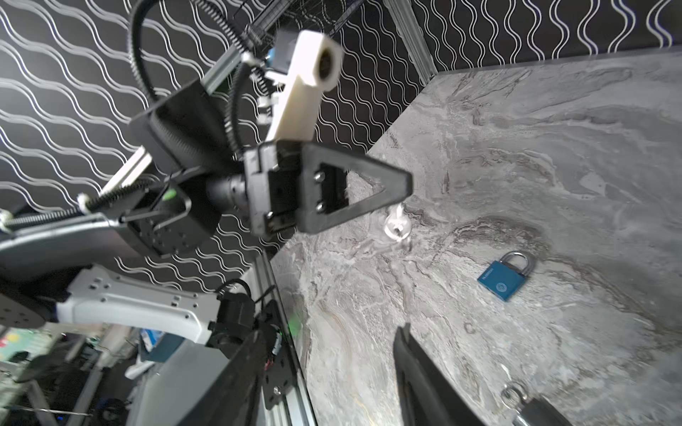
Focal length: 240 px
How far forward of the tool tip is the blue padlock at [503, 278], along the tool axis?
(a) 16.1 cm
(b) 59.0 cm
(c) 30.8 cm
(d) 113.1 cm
a
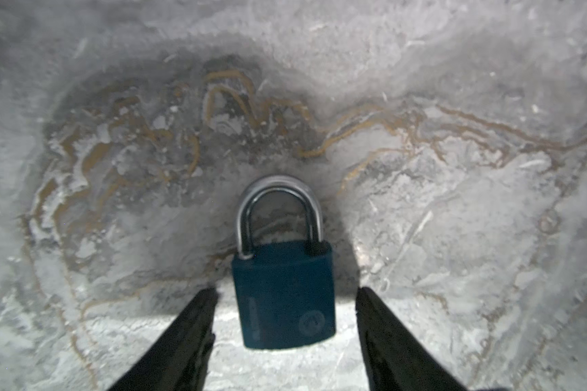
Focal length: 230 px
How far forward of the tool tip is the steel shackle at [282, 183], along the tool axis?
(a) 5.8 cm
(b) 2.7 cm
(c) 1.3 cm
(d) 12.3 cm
c
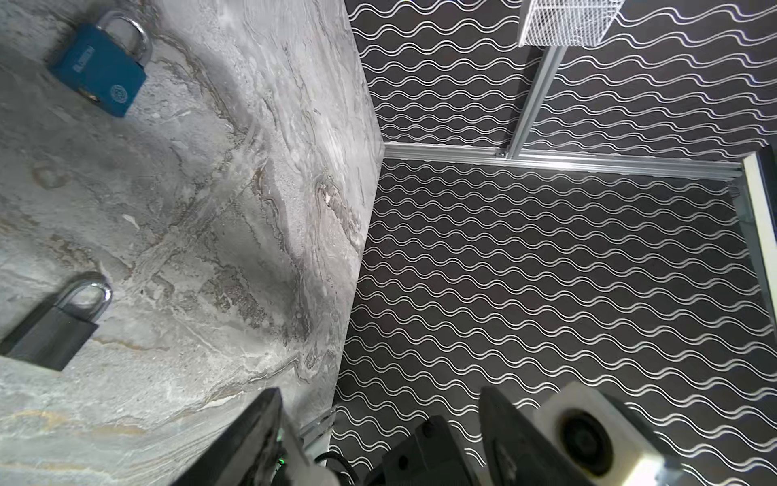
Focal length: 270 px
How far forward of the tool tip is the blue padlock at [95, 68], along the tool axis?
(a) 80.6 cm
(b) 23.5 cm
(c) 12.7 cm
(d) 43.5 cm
c
